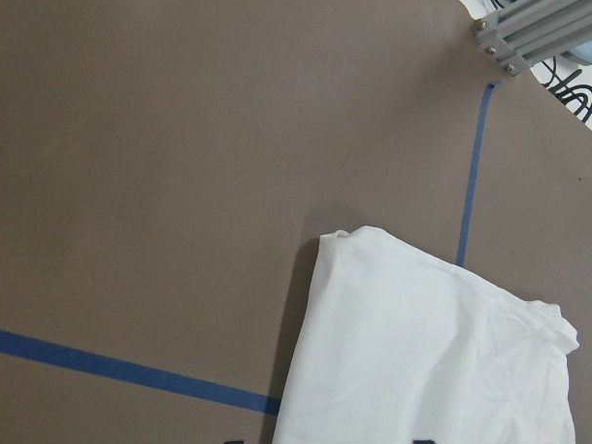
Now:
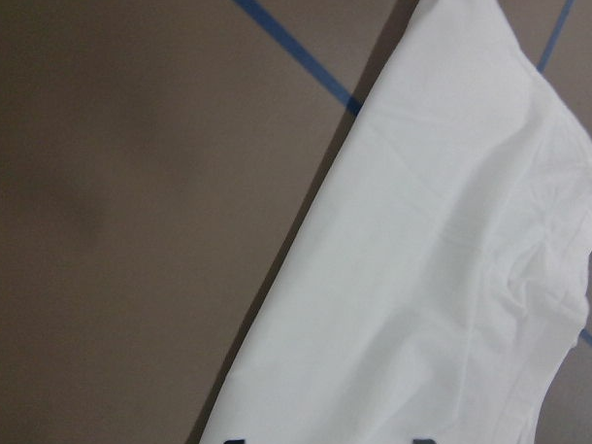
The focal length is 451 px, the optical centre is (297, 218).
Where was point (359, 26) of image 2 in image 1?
[257, 328]
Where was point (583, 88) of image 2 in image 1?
[513, 248]
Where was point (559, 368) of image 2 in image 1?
out of view
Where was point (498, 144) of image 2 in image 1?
[434, 362]
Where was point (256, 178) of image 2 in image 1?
out of view
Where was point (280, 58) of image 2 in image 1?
[178, 408]
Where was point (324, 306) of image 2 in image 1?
out of view
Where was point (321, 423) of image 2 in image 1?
out of view
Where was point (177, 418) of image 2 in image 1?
out of view
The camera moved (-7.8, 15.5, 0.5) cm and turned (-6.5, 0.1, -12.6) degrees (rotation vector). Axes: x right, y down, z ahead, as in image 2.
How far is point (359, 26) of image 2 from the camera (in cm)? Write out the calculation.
Same point in image 1: (257, 328)
Lens distortion: small
With the camera's turn undone = (257, 328) rotated by (6.5, -0.1, 12.6) degrees = (240, 264)
Parallax in y = 264 - 26 = 238 px
Pixels from centre = 264 - 218 = 46 px
Depth = (focal length * move down - pixels from centre * move ahead) / parallax = (451 * 15.5 - 46 * 0.5) / 238 = (6990.5 - 23) / 238 = 6967.5 / 238 = 29.3 cm
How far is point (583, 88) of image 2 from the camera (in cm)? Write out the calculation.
Same point in image 1: (513, 248)
Lens distortion: small
With the camera's turn undone = (513, 248) rotated by (6.5, -0.1, 12.6) degrees = (504, 243)
Parallax in y = 243 - 88 = 155 px
Pixels from centre = 243 - 218 = 25 px
Depth = (focal length * move down - pixels from centre * move ahead) / parallax = (451 * 15.5 - 25 * 0.5) / 155 = (6990.5 - 12.5) / 155 = 6978 / 155 = 45.0 cm
